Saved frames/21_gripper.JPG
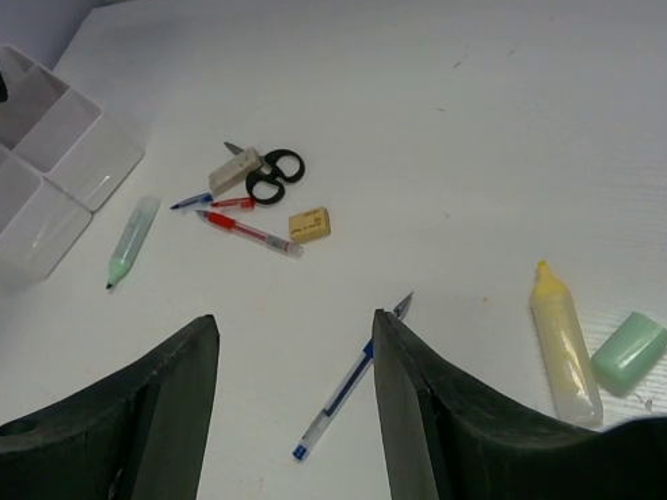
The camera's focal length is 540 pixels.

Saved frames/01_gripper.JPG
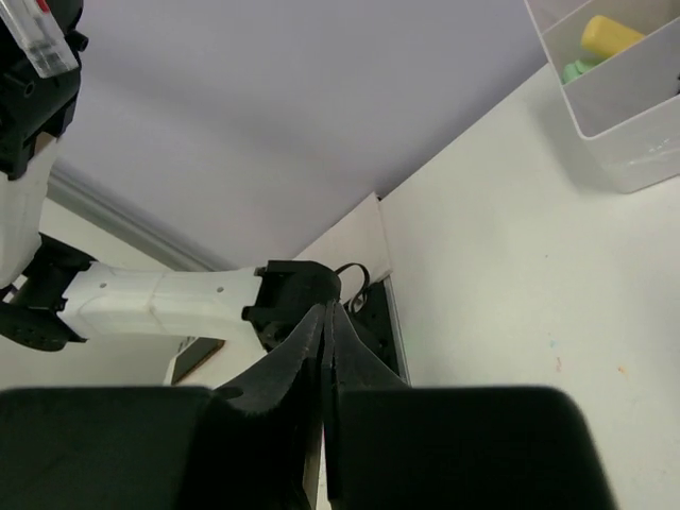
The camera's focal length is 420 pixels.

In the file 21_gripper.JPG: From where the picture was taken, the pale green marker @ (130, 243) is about fifty-two centimetres away.
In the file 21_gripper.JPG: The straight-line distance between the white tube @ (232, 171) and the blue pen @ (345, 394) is twenty-five centimetres.
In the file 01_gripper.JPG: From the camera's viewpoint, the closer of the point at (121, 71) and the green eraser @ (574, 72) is the green eraser @ (574, 72).
